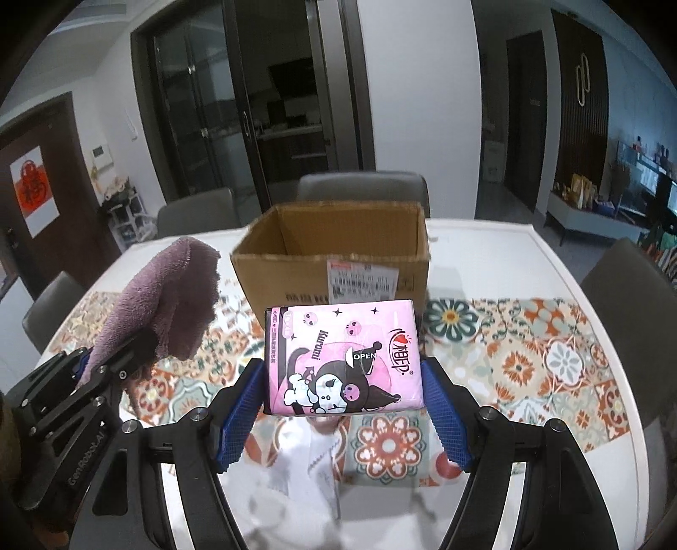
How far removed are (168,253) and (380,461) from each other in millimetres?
274

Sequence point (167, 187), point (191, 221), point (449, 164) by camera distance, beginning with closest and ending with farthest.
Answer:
point (191, 221), point (449, 164), point (167, 187)

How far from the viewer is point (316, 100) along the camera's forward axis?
8.890ft

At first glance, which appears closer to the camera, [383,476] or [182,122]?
[383,476]

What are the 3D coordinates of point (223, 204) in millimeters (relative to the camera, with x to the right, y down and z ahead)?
(-375, -276, 732)

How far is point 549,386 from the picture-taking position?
0.835ft

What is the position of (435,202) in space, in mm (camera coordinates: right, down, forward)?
(536, -512, 1372)

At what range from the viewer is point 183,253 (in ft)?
0.479

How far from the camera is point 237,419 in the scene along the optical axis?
7.8 cm

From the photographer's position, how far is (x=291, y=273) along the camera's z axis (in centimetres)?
28.8

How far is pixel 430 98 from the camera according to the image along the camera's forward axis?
0.985 meters

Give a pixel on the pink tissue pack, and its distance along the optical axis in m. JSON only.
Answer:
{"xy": [342, 359], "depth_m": 0.112}

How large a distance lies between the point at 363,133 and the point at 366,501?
1.429 meters

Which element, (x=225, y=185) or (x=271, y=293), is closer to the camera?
(x=271, y=293)

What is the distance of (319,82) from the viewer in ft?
3.921

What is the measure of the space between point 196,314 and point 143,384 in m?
0.323

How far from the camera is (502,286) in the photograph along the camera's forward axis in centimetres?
41.3

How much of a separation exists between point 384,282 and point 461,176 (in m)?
1.306
